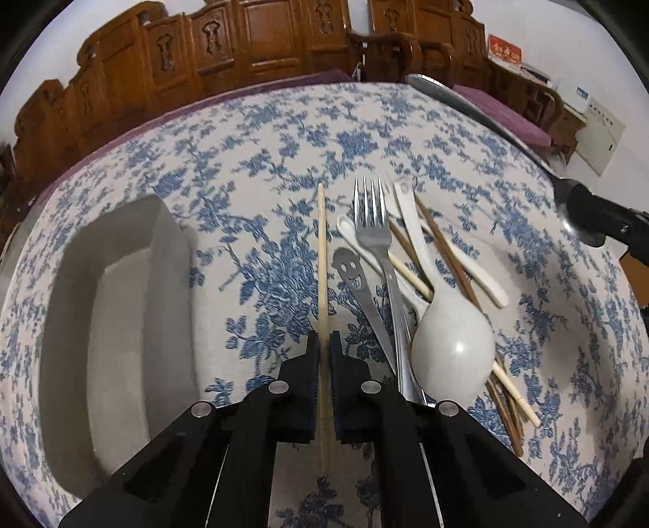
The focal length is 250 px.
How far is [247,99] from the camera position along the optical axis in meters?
0.386

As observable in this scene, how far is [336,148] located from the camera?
0.256 meters

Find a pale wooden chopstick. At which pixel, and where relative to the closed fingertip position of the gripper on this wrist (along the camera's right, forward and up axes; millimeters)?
(323,252), offset (-1, 42, 51)

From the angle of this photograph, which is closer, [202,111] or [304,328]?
[304,328]

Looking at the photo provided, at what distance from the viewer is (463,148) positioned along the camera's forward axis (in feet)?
0.879

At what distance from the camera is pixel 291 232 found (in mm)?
190

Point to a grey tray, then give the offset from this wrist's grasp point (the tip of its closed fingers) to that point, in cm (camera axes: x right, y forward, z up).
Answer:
(122, 325), offset (-16.0, 1.7, -0.4)

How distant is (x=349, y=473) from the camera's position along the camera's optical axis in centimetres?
10.3

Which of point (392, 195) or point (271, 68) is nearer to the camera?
point (392, 195)

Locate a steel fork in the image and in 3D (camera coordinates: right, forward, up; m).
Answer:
(371,221), at (0.037, 0.188, 0.042)

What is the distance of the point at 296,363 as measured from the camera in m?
0.095

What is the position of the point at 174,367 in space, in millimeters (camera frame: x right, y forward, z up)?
(-81, 111, -49)

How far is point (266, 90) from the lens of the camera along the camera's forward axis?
71.4 cm

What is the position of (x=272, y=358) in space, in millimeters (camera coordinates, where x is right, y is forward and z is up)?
(-31, 140, -48)

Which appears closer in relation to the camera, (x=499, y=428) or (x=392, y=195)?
(x=499, y=428)

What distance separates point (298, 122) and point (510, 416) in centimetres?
39.6

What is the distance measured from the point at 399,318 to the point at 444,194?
144mm

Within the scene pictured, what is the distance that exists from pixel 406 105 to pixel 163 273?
0.441m

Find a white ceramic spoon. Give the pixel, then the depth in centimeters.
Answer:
[452,351], 11.6 centimeters

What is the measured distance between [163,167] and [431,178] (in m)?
0.337

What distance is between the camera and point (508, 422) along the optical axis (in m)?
0.105
